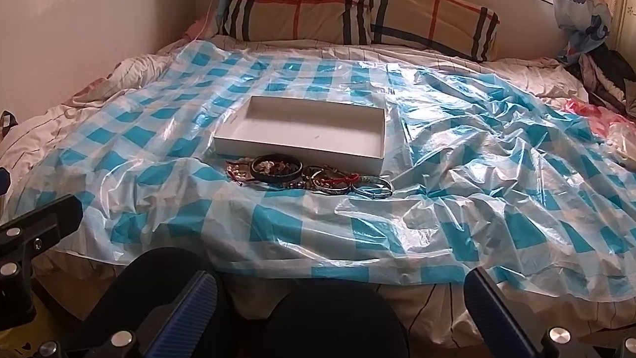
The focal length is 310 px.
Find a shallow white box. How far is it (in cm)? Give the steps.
Position in the image: (326, 133)
Opposite edges: (225, 121), (384, 142)
Apparent span = sqrt((384 - 225)**2 + (142 - 121)**2) = 160 px
True span ~ 30.8 cm
Depth = focal length * true span / apparent span = 310 * 30.8 / 160 = 59.7 cm
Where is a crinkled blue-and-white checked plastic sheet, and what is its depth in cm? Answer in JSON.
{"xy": [507, 184], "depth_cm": 45.7}
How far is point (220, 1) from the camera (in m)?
1.063
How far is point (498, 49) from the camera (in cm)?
121.0
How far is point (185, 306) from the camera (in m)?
0.086
